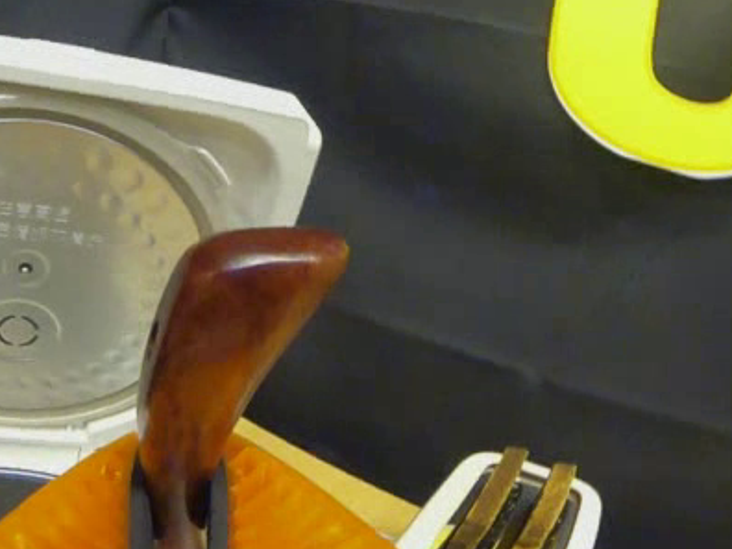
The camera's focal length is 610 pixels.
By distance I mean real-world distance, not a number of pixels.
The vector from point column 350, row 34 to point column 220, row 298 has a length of 0.653 m.
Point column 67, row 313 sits 0.244 m from the camera.
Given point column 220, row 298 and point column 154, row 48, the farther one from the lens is point column 154, row 48.
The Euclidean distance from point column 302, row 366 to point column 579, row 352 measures 0.350 m.
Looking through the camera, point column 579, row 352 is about 0.646 m away.
